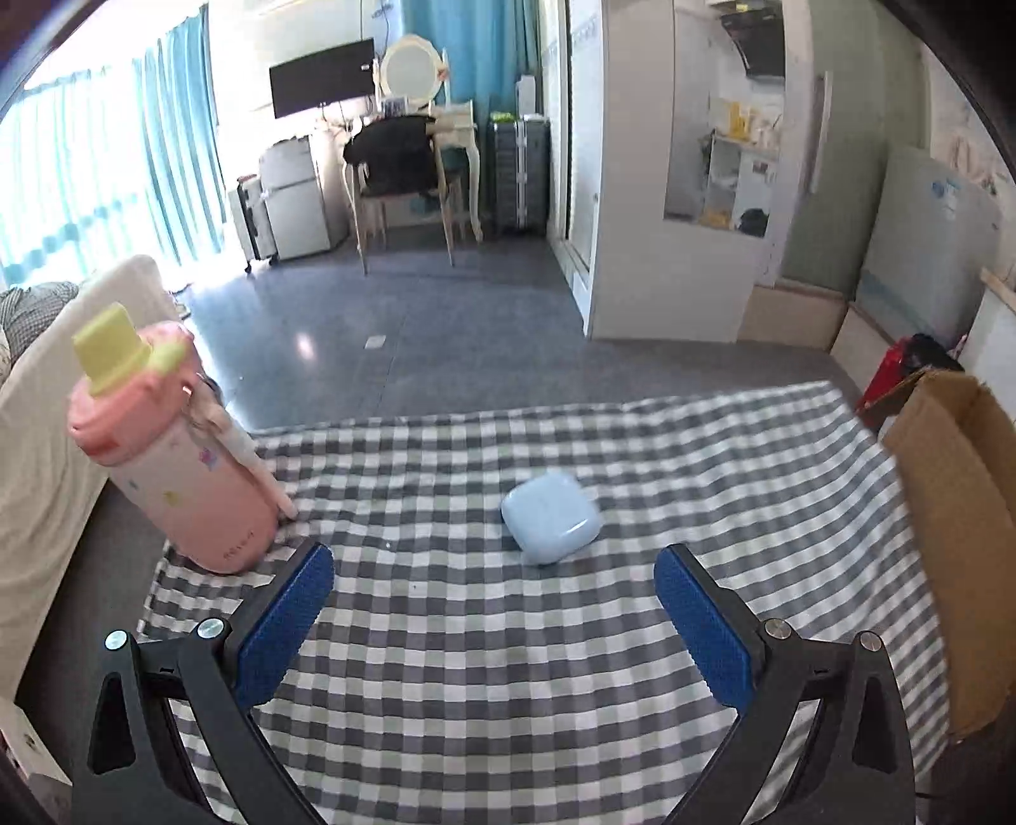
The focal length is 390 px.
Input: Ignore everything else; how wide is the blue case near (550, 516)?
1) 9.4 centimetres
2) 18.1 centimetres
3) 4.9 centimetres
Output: 3
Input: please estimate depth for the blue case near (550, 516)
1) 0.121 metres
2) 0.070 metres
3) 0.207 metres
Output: 3
